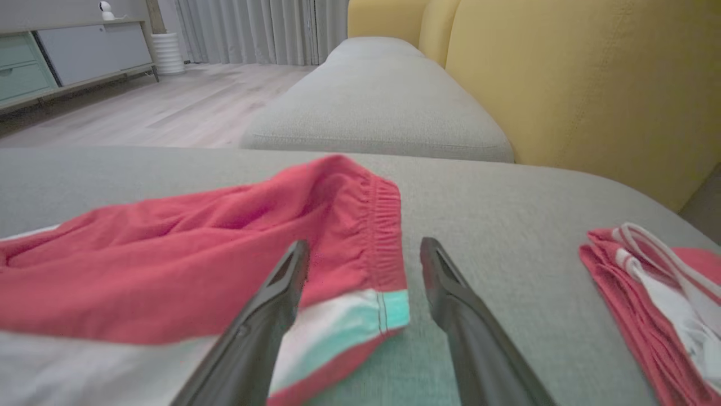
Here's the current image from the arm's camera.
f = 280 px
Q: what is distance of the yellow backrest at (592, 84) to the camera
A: Close to 0.403 m.
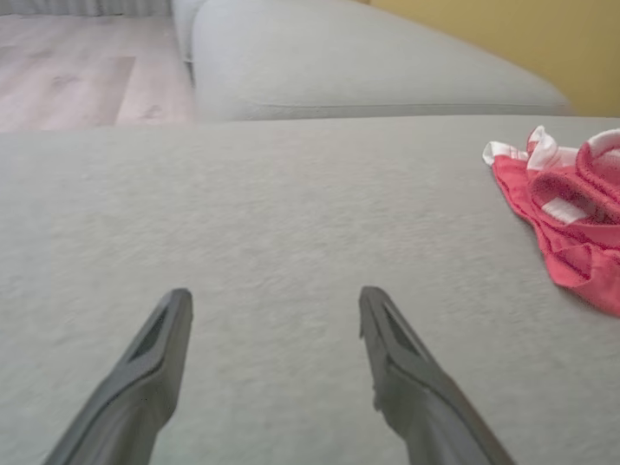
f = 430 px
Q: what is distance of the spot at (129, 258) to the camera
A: Close to 0.190 m.
